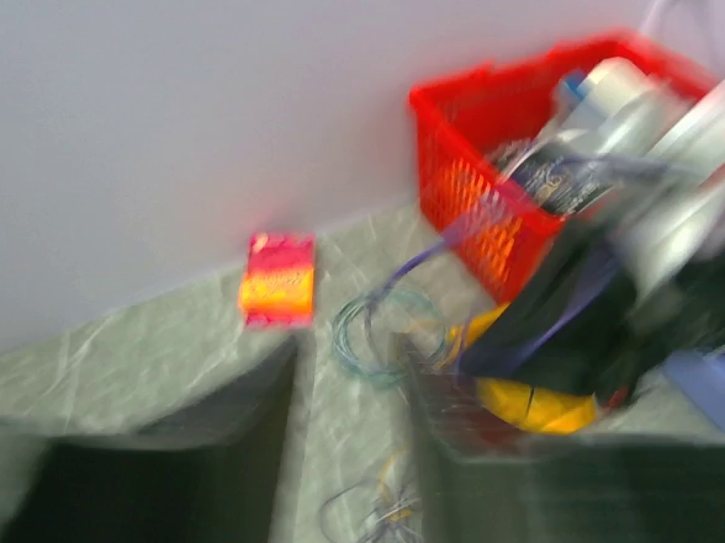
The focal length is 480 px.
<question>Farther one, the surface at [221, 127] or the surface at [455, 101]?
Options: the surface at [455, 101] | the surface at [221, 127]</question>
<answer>the surface at [455, 101]</answer>
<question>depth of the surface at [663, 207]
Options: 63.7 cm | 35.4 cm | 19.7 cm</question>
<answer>19.7 cm</answer>
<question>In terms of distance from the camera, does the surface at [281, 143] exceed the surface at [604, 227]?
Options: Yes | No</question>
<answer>Yes</answer>
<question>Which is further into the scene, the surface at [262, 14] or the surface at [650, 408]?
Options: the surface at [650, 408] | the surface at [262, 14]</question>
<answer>the surface at [650, 408]</answer>
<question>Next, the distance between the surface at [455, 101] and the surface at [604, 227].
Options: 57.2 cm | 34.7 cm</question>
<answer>57.2 cm</answer>
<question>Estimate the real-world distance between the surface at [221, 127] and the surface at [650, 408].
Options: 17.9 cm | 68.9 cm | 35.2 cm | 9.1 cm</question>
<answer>68.9 cm</answer>
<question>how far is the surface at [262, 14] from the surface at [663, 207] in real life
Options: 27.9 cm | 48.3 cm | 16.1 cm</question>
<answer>48.3 cm</answer>
